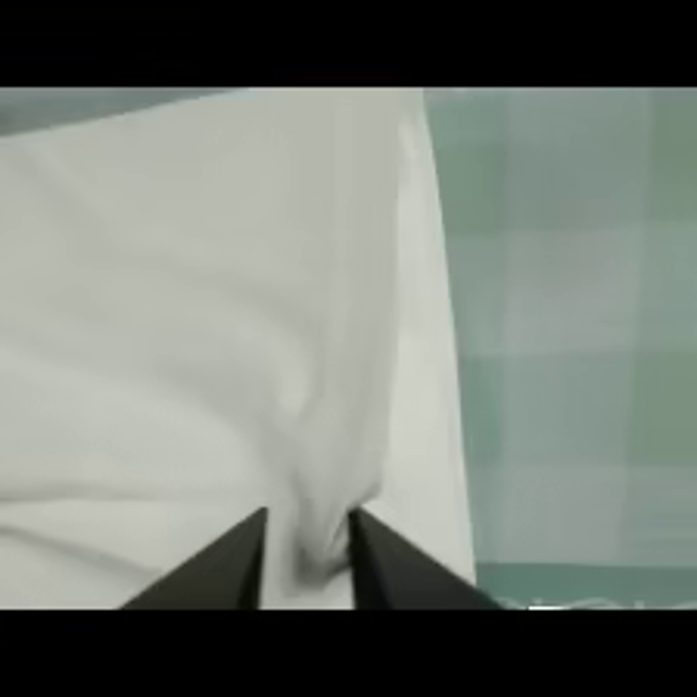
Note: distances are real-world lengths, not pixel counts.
distance between pixel column 182, row 443 and pixel column 350, row 365:
7.2 cm
estimated depth of pixel column 580, row 365:
23.1 cm
pixel column 182, row 443 or pixel column 589, row 154 in front:
pixel column 589, row 154
pixel column 406, row 542 depth from viewpoint:
16.7 cm
pixel column 350, row 365 camera range:
24.6 cm
pixel column 440, row 384 depth (from camera):
24.3 cm
